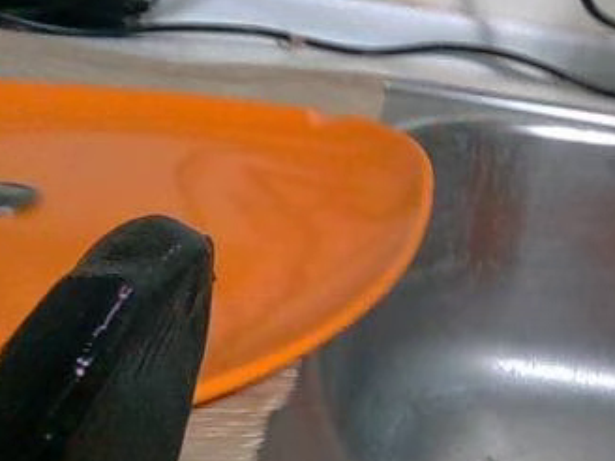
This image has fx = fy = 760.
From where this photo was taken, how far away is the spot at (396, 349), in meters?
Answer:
0.450 m, roughly.
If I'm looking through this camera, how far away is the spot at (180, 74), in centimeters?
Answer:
39.9 cm or so.
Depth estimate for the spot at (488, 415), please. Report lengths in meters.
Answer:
Depth: 0.453 m.
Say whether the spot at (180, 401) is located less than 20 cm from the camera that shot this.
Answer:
Yes.
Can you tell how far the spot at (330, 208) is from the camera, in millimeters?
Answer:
About 239 mm.
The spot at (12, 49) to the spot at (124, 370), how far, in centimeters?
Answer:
Close to 37.5 cm.
